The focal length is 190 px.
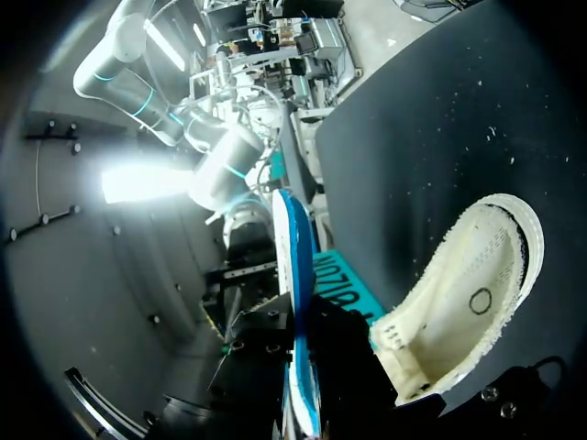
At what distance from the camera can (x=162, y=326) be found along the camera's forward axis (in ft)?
7.530

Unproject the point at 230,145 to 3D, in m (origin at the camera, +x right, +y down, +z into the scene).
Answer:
(-0.122, -0.144, 0.313)

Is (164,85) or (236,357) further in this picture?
(164,85)

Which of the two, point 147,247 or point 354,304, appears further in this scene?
point 147,247

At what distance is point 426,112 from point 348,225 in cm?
36.2

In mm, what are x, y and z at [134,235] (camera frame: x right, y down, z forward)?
(-2406, 148, 2082)

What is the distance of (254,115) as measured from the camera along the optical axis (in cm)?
375.0

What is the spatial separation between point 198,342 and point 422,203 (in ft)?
12.982

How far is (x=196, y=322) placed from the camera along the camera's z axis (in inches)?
128.84

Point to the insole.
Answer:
(292, 276)

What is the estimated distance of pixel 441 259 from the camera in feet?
0.345

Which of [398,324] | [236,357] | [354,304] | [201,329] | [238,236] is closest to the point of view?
[236,357]

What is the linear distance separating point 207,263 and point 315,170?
4.231 meters

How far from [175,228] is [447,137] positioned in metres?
4.062

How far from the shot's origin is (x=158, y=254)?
2.592 meters

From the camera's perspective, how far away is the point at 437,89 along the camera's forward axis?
0.104m

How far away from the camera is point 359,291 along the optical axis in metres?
0.417

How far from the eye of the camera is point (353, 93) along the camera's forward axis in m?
0.260
